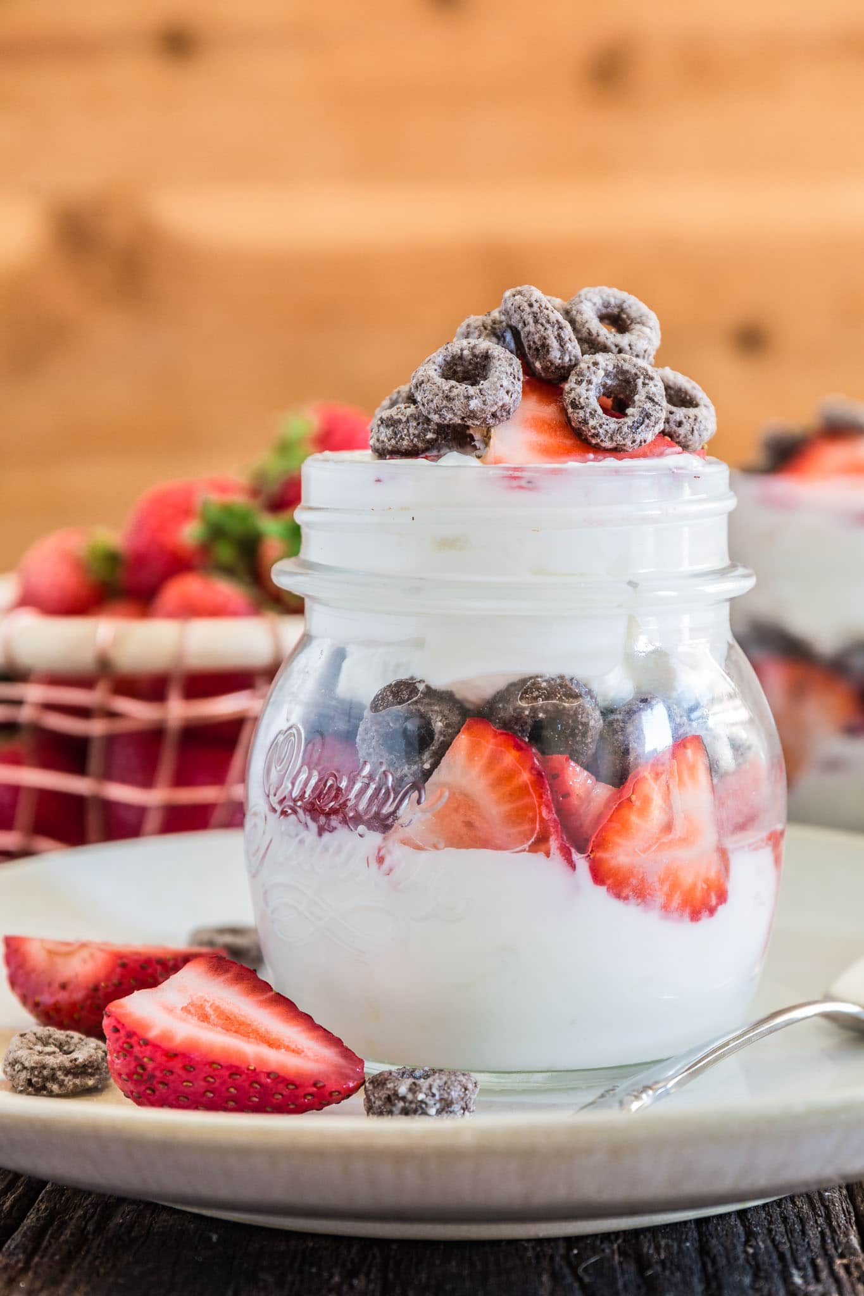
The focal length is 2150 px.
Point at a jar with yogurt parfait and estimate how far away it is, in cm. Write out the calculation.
Pixel: (518, 750)
Endpoints: (506, 297), (512, 1074)
Size in the image = √((512 - 506)² + (1074 - 297)²) = 777 px
Real size ≈ 9.9 cm
Distance from the camera = focal length · real size / size in the image = 2150 · 9.9 / 777 = 27.4 cm
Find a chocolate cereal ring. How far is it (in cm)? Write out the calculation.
Pixel: (420, 1093)
Endpoints: (363, 1093), (476, 1091)
Size in the image = √((476 - 363)² + (1093 - 1091)²) = 113 px
Real size ≈ 1.3 cm
Distance from the camera = focal length · real size / size in the image = 2150 · 1.3 / 113 = 24.7 cm
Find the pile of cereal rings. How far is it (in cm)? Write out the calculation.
Pixel: (550, 354)
Endpoints: (377, 409), (701, 388)
Size in the image = √((701 - 377)² + (409 - 388)²) = 325 px
Real size ≈ 4.2 cm
Distance from the camera = focal length · real size / size in the image = 2150 · 4.2 / 325 = 27.8 cm
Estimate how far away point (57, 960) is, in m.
0.304
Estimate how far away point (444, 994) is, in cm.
27.4
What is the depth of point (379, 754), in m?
0.271
